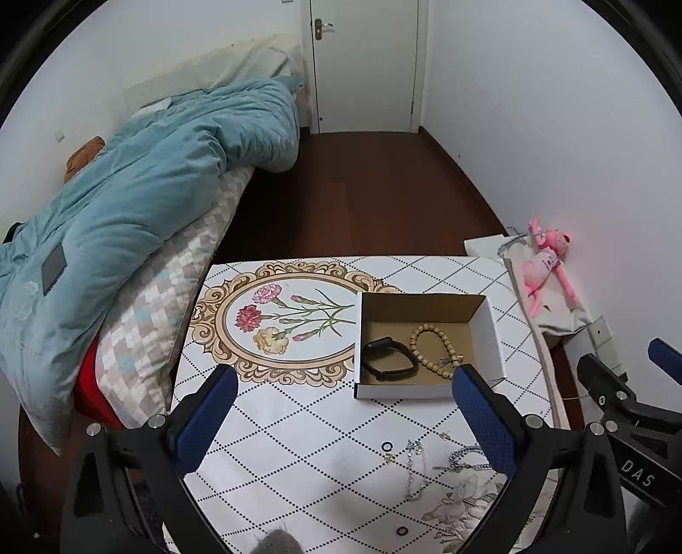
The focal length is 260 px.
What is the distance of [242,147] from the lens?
0.604m

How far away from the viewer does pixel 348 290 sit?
41.2 cm

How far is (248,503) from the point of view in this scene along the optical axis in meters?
0.225

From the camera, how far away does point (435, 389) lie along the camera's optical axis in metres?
0.265

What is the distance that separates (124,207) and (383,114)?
2.048 meters

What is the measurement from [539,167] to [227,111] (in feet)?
4.094

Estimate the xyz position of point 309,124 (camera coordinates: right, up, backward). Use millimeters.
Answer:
(-277, 1339, -1818)

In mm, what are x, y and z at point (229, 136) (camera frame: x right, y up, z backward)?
(-296, 397, -552)

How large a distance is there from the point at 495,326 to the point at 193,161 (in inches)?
23.74

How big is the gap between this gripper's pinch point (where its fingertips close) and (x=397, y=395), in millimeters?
195

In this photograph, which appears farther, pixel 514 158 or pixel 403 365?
pixel 514 158

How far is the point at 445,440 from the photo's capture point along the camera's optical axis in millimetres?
271

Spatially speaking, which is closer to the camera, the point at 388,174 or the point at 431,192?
the point at 431,192

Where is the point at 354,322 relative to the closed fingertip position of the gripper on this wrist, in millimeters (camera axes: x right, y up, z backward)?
(16, -13, -247)

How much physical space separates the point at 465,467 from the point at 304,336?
0.933 ft

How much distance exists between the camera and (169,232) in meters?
0.428

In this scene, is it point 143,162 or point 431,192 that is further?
point 431,192

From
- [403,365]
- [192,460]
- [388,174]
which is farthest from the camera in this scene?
[388,174]

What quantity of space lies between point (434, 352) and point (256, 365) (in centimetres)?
24.6

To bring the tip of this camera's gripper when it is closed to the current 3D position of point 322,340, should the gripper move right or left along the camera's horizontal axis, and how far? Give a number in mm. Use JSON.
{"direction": "left", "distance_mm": 29}

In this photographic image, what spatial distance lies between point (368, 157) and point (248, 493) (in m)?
1.778

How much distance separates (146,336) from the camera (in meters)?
0.337

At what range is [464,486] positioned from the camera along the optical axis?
0.756 feet

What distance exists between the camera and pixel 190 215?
472mm

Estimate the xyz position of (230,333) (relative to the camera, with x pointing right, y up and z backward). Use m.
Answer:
(-0.170, -0.067, -0.368)

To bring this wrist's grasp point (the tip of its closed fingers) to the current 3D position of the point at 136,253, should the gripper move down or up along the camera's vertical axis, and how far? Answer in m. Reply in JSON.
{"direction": "up", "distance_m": 0.097}

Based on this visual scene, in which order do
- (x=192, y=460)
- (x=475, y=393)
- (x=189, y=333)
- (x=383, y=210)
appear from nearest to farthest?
(x=192, y=460), (x=475, y=393), (x=189, y=333), (x=383, y=210)
